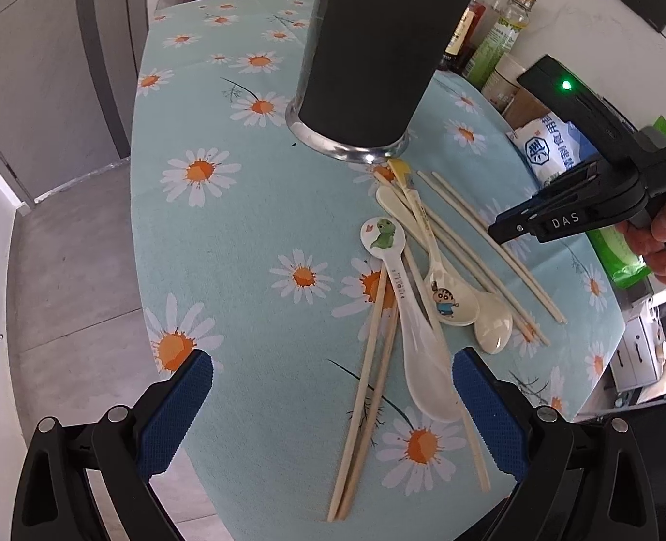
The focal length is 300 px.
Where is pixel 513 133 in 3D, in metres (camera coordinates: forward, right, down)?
(0.324, 0.248, -0.188)

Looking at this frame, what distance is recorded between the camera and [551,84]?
10.9 centimetres

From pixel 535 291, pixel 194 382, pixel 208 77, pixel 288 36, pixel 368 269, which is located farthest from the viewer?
pixel 288 36

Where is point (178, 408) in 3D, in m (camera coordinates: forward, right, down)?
(0.080, -0.050, 0.045)

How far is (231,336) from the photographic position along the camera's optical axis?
0.163 m

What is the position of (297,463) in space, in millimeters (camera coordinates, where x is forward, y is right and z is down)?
(140, -20, 107)

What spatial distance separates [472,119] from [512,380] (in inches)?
12.76

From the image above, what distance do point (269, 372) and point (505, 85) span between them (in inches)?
18.43

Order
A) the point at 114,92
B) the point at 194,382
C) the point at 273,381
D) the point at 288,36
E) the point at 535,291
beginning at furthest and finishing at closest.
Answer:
the point at 114,92 > the point at 288,36 > the point at 535,291 > the point at 273,381 > the point at 194,382

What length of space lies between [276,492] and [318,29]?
29.5cm

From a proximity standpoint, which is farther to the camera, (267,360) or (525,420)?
(267,360)

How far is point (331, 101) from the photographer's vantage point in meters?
0.203

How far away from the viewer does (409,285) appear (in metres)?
0.191

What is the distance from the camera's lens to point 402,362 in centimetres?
17.8

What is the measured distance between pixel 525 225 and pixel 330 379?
180 mm

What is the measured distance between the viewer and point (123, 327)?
91.9cm

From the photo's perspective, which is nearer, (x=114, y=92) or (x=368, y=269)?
(x=368, y=269)

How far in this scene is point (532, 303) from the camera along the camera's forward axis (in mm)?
223

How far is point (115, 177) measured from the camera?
1.158 metres

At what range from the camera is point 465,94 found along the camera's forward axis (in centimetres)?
36.6

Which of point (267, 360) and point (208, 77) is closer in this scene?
point (267, 360)

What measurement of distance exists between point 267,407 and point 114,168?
1613mm

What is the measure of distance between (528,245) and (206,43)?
47.6 centimetres
